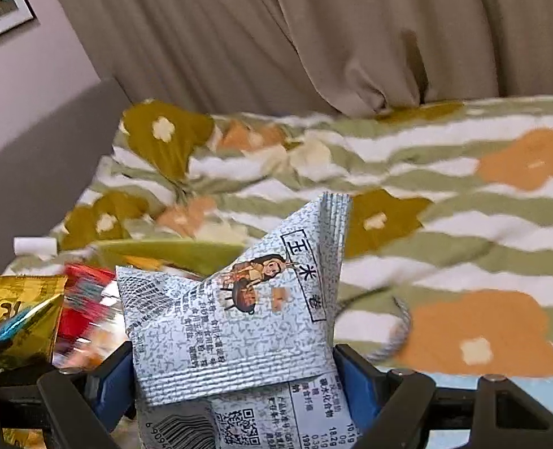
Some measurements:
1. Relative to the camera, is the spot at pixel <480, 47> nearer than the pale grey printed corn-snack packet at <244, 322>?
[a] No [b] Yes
a
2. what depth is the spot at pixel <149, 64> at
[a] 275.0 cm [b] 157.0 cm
b
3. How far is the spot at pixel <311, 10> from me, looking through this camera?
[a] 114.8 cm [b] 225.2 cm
a
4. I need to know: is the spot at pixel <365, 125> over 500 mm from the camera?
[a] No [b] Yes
b
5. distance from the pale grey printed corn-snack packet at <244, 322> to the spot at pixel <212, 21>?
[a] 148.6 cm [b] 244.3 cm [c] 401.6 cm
a
